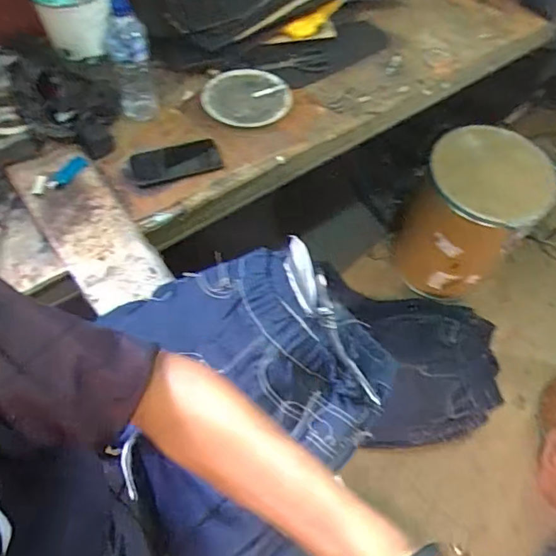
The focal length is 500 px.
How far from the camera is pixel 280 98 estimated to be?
101.1cm

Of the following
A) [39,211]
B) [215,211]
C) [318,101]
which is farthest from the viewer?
[318,101]

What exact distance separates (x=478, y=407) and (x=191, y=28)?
1204 mm

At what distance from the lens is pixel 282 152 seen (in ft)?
3.13

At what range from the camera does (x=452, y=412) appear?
1.41m

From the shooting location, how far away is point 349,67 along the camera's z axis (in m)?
1.09

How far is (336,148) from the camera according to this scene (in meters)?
1.05

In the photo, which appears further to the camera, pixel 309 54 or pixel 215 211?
pixel 309 54

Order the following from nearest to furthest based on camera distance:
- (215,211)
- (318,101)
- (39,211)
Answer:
(39,211)
(215,211)
(318,101)

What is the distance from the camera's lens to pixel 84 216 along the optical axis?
2.739 feet

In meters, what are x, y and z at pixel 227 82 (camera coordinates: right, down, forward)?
(-0.105, -0.404, 1.037)

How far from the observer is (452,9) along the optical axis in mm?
1265

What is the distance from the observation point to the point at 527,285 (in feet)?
6.02

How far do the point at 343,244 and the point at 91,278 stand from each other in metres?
1.23

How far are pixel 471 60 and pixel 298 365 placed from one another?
2.952 ft

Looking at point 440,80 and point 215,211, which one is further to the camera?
point 440,80

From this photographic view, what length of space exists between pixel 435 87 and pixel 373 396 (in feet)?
2.63

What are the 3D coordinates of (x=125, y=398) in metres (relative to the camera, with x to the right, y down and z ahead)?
(-0.110, 0.087, 0.365)

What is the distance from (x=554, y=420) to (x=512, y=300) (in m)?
0.48

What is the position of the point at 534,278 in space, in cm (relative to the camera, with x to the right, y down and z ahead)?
(94.4, 0.1, 184.8)

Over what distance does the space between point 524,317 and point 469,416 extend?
54.5 cm

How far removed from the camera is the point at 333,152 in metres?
1.06

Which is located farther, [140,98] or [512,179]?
[512,179]
